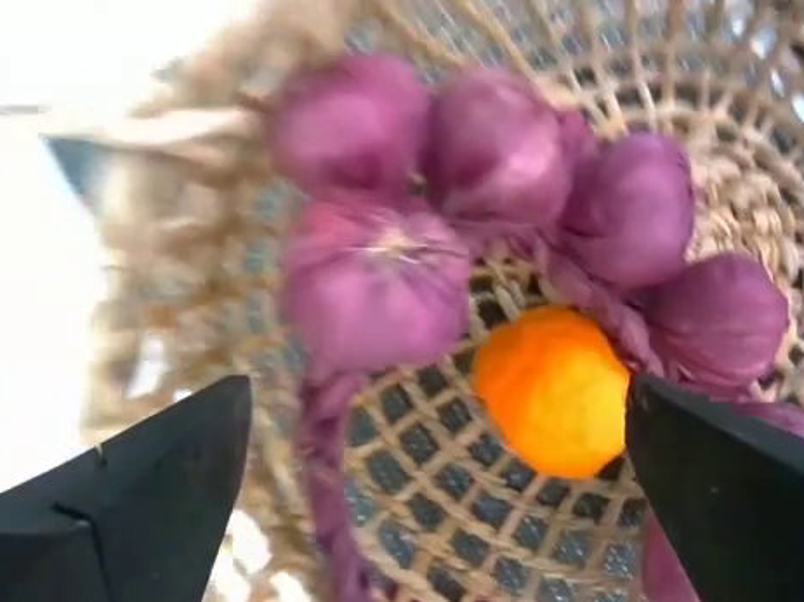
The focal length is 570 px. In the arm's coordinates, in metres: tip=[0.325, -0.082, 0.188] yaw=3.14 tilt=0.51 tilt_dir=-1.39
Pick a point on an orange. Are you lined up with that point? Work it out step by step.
Orange: pixel (551, 389)
Where the gripper would land: (454, 396)
Error right in the image ≈ 0.033 m
Error up in the image ≈ 0.003 m
Image right, in the arm's axes = (cos(yaw), sin(yaw)) = (cos(3.14), sin(3.14)) = (-1.000, 0.002)
Image up, in the arm's axes = (-sin(yaw), cos(yaw)) = (-0.002, -1.000)
Move = error right × image right + error up × image up = 0.033 × (-1.000, 0.002) + 0.003 × (-0.002, -1.000) = (-0.033, -0.003) m
Goal = tip + move = (0.325, -0.082) + (-0.033, -0.003) = (0.292, -0.085) m
Distance to move = √((-0.033)² + (-0.003)²) = 0.033 m
Lined up (within 0.02 m)? 0.033 ≥ 0.02, so no
